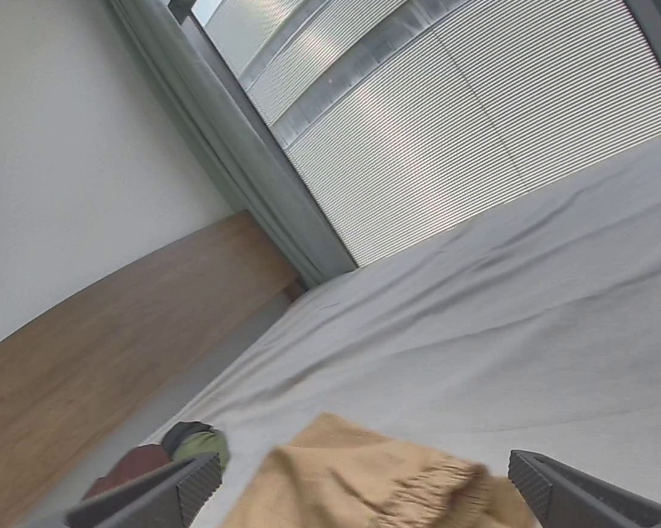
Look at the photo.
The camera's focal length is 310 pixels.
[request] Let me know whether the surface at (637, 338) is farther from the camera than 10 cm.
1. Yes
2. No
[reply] 1
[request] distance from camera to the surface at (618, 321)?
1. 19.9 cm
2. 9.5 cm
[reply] 1
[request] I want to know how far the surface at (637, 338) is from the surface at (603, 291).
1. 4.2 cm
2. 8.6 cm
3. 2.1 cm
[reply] 2
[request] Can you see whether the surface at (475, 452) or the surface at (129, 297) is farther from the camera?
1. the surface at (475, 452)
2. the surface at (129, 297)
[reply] 2
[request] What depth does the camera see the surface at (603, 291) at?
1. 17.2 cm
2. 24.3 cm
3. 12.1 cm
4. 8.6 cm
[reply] 2
